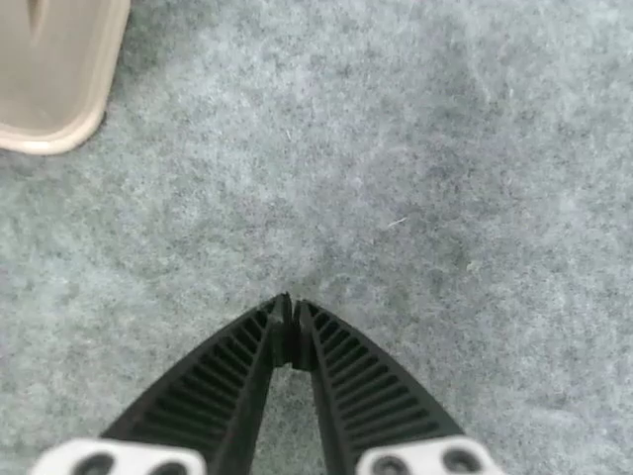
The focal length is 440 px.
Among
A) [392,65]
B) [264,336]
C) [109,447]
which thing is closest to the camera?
[109,447]

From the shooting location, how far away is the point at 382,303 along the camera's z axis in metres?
0.154

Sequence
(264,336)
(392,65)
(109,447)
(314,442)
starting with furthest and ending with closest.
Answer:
(392,65), (314,442), (264,336), (109,447)

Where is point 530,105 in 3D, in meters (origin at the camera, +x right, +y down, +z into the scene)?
(0.079, -0.051, 0.174)

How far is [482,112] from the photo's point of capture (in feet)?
0.558

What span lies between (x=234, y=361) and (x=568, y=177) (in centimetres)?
14.4

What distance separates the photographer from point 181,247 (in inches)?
5.73

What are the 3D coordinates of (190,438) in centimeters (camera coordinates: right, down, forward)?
(-2.4, 3.6, 8.0)

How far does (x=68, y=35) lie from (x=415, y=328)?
0.454 feet

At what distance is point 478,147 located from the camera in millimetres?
168

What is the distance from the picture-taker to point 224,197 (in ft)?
0.493

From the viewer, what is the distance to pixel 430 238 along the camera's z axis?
0.160m

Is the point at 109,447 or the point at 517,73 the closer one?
the point at 109,447

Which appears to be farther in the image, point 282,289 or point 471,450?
point 282,289

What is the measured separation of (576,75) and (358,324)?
131mm

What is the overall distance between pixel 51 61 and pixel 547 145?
168 millimetres

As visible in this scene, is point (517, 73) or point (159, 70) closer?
point (159, 70)

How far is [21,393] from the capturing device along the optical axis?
0.133 metres

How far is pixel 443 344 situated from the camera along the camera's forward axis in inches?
6.11

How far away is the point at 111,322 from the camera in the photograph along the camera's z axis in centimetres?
13.9

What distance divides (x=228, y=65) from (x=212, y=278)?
7.4 cm

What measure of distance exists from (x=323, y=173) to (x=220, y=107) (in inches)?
1.67

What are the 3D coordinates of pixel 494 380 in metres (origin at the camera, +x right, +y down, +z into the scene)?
(0.059, 0.050, 0.157)
